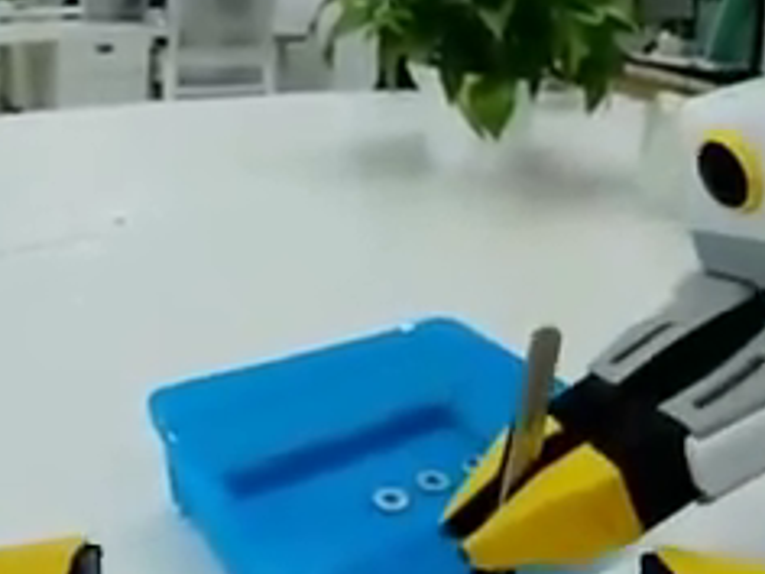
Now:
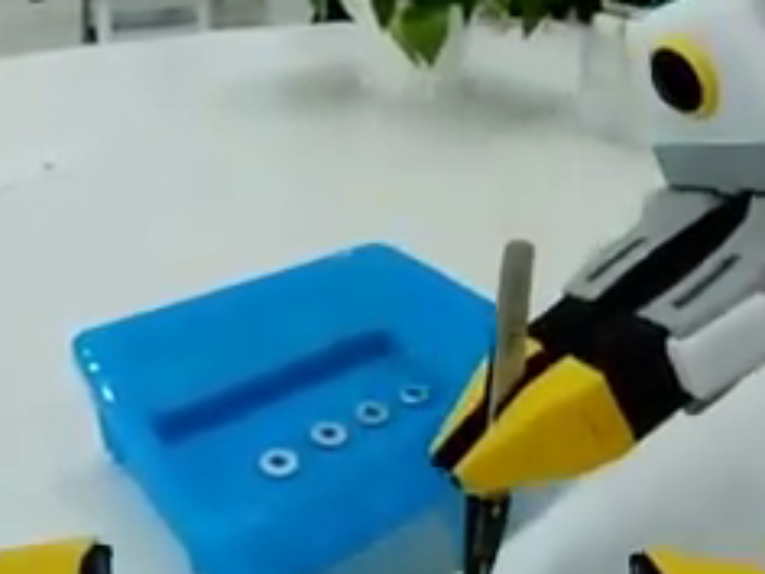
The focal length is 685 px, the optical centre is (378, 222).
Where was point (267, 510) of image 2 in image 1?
[327, 569]
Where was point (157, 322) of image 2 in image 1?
[232, 384]
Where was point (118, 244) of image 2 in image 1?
[187, 303]
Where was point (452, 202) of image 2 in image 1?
[514, 277]
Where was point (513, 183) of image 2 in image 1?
[575, 259]
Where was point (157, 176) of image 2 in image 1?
[226, 238]
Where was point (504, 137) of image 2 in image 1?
[565, 213]
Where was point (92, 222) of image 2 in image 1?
[162, 279]
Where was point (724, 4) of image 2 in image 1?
out of view
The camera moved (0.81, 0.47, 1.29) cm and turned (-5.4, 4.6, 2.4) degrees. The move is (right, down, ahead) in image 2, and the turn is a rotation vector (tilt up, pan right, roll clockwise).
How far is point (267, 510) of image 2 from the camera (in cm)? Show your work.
In image 1: (327, 569)
Lens distortion: too large to triangulate
Depth ≈ 18.9 cm
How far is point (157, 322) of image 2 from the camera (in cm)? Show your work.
In image 1: (232, 384)
Lens distortion: too large to triangulate
Depth ≈ 27.1 cm
